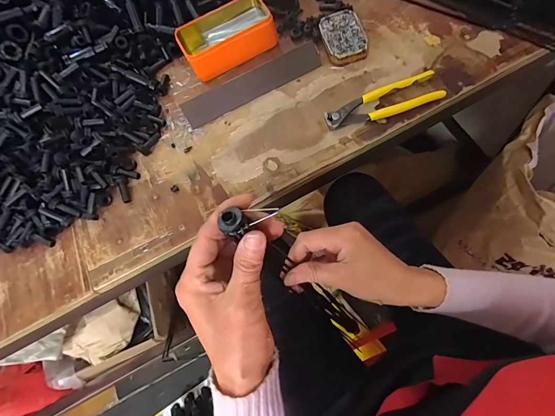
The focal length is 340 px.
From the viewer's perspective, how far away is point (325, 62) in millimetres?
511

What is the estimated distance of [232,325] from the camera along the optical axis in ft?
0.796

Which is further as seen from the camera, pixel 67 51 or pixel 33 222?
pixel 67 51

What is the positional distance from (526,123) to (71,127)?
2.458 feet

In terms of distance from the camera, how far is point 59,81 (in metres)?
0.516

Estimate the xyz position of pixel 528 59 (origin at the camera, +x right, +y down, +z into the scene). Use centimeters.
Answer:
(35.1, -20.7, 43.7)

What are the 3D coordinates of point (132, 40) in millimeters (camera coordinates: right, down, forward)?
(-235, -275, 577)

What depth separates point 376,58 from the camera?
0.494 metres

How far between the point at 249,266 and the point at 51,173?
0.385 m

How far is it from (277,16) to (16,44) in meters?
0.383

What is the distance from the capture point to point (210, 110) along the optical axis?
1.684 feet

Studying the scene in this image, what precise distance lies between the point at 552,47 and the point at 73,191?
682mm

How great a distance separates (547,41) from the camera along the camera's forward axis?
428 mm

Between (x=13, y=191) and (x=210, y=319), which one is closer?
(x=210, y=319)

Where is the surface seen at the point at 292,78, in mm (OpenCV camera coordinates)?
(24, -198, 512)

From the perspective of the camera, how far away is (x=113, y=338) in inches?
35.46

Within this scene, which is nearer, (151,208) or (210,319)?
(210,319)

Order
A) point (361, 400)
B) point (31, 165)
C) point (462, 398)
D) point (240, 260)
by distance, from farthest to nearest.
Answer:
1. point (31, 165)
2. point (361, 400)
3. point (462, 398)
4. point (240, 260)

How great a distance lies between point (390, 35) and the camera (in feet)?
1.641

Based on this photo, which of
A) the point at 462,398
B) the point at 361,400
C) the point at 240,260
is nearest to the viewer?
the point at 240,260

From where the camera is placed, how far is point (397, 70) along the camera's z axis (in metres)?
0.477

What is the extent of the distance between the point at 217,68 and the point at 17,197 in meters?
0.331

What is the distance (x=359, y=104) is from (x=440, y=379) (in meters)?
0.368
